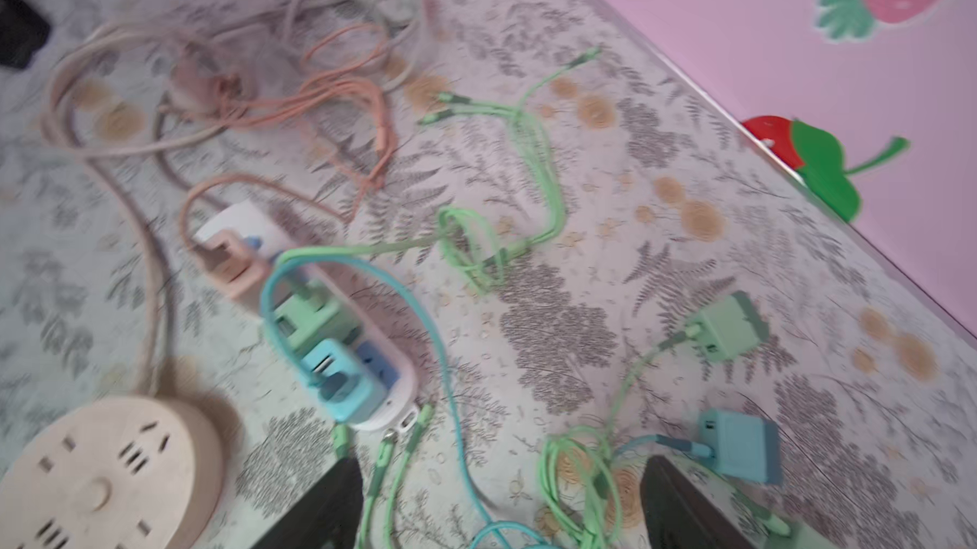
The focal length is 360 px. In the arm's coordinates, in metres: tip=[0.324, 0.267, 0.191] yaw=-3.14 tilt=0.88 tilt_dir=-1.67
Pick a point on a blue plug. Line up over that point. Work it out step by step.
Blue plug: at (342, 379)
Going straight down, the gripper lands at: (465, 455)
Gap right in the image ≈ -0.071 m
Gap up in the image ≈ 0.037 m
Image right, in the arm's axes = (cos(yaw), sin(yaw)) = (cos(-3.14), sin(-3.14)) = (-1.000, -0.002)
Image up, in the arm's axes = (-sin(yaw), cos(yaw)) = (0.002, -1.000)
Move = gap right * image right + gap up * image up = -0.071 * (-1.000, -0.002) + 0.037 * (0.002, -1.000) = (0.071, -0.037) m
New position = tip + move = (0.324, 0.267) + (0.071, -0.037) = (0.395, 0.230) m
Distance to move = sqrt(0.071^2 + (-0.037)^2) = 0.080 m
Already lined up (within 0.02 m)? 0.080 >= 0.02, so no
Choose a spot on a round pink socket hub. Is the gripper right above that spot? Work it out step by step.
Round pink socket hub: at (101, 490)
Going straight down, the gripper lands at: (465, 455)
Gap right in the image ≈ -0.204 m
Gap up in the image ≈ -0.016 m
Image right, in the arm's axes = (cos(yaw), sin(yaw)) = (cos(-3.14), sin(-3.14)) = (-1.000, -0.002)
Image up, in the arm's axes = (-sin(yaw), cos(yaw)) = (0.002, -1.000)
Move = gap right * image right + gap up * image up = -0.204 * (-1.000, -0.002) + (-0.016) * (0.002, -1.000) = (0.204, 0.016) m
New position = tip + move = (0.324, 0.267) + (0.204, 0.016) = (0.528, 0.283) m
Distance to move = sqrt(0.204^2 + 0.016^2) = 0.205 m
Lined up (within 0.02 m)? 0.205 >= 0.02, so no
